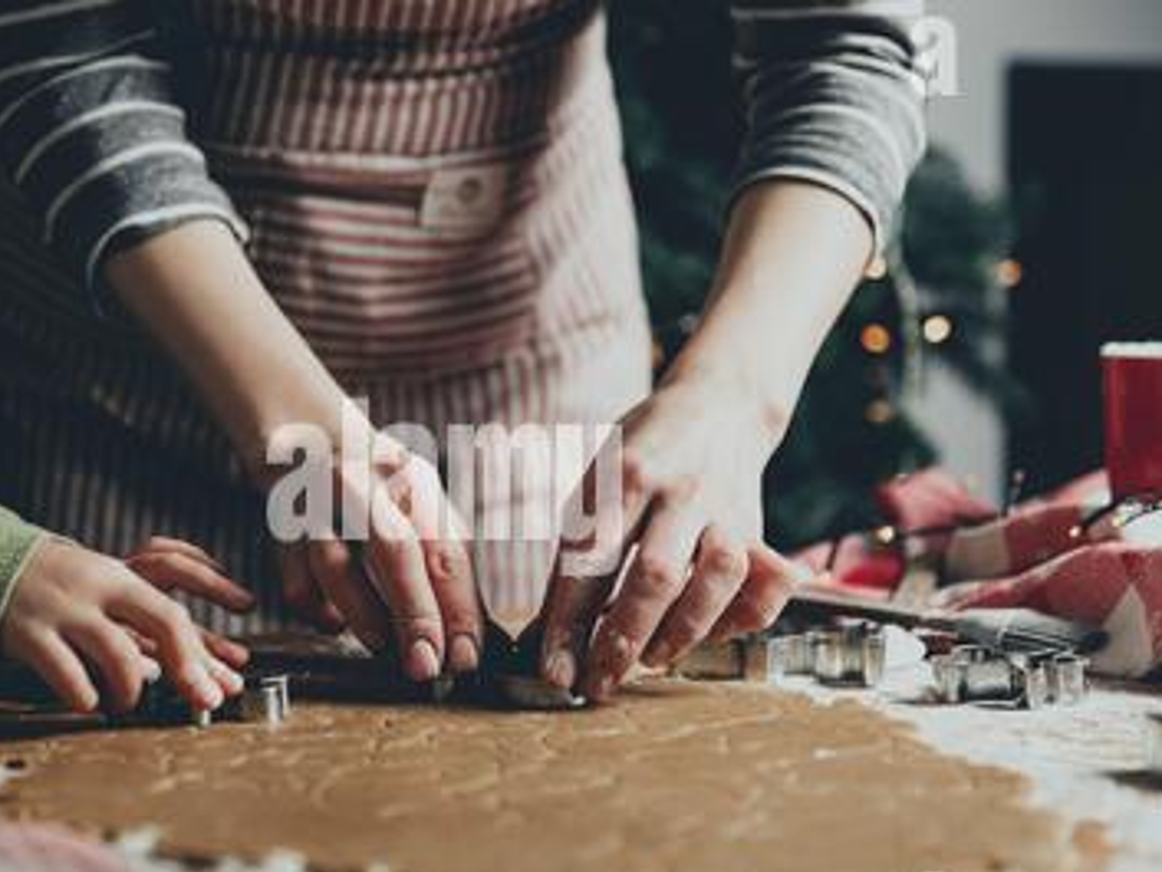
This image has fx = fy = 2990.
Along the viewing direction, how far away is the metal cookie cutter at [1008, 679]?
122.8 centimeters
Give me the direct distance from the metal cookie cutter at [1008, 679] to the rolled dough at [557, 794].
25.0 centimeters
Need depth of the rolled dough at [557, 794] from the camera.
107.0 centimeters
